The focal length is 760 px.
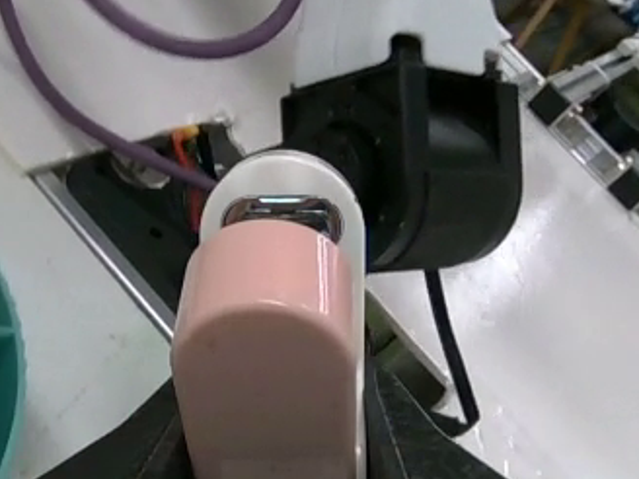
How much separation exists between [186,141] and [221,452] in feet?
1.091

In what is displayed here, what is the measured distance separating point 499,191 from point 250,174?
6.64 inches

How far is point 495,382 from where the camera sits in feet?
1.395

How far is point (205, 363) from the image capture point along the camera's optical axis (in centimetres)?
8.6

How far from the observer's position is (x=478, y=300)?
0.470 meters

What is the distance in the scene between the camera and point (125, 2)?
461mm

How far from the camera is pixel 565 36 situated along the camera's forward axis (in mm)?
3350

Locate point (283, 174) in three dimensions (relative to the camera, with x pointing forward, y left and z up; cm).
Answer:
(12.0, 0.6, 1.0)

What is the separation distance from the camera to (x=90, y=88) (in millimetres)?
395

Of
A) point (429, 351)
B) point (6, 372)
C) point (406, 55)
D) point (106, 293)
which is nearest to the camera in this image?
point (6, 372)

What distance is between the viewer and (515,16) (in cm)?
338.3

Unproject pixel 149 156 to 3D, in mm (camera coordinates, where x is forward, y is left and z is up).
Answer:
(365, 81, 39)

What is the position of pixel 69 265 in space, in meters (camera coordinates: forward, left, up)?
(0.319, 0.105, -0.011)

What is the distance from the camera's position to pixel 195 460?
9.6cm

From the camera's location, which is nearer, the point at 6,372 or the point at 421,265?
the point at 6,372

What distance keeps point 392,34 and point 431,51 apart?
0.014 meters

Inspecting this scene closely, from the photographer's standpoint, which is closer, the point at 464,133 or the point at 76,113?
the point at 464,133

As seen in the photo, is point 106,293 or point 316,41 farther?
point 106,293

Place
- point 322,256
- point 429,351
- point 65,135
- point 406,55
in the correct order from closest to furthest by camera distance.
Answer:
point 322,256
point 406,55
point 65,135
point 429,351

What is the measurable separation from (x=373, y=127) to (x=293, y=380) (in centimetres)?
17.7

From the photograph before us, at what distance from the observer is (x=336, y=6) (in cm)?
27.4

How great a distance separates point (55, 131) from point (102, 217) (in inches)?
2.01

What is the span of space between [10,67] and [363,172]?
0.210 meters
